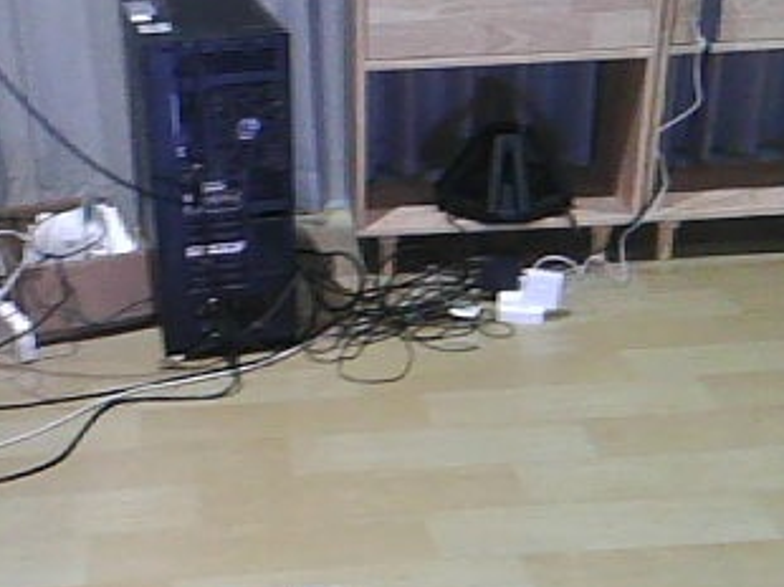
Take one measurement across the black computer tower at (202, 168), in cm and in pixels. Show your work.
Physical span ≈ 27.1 cm
Endpoints: (137, 174), (291, 161)
Span in the image = √((291 − 137)² + (174 − 161)²) = 155 px
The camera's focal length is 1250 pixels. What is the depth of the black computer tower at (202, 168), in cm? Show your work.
Distance = focal length × physical span / span in the image = 1250 × 27.1 / 155 = 218.5 cm
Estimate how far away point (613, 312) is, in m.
2.43
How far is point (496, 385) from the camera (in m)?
2.18
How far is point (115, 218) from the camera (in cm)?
249.1
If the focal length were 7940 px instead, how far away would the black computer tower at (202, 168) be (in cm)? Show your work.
Distance = focal length × physical span / span in the image = 7940 × 27.1 / 155 = 1388.2 cm
